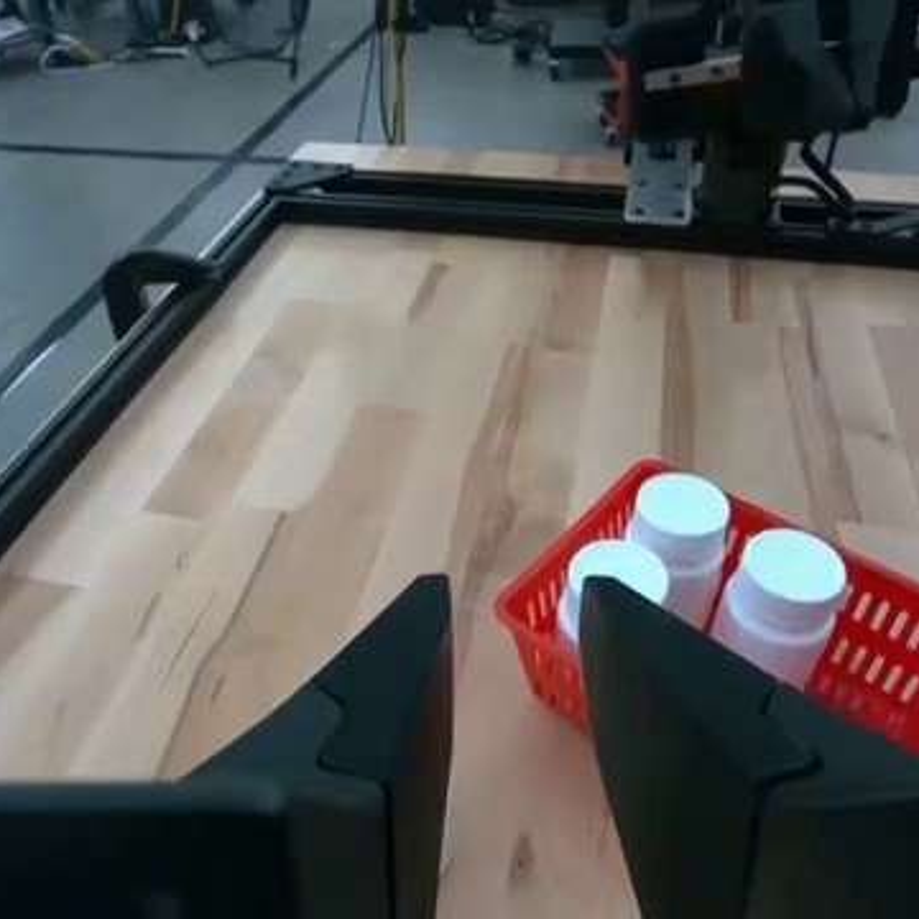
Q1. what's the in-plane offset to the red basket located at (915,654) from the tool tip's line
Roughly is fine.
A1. right 17cm / down 12cm

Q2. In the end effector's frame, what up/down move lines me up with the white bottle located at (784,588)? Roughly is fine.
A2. down 8cm

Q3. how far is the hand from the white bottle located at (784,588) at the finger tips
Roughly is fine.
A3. 21cm

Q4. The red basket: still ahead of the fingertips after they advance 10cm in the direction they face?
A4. yes

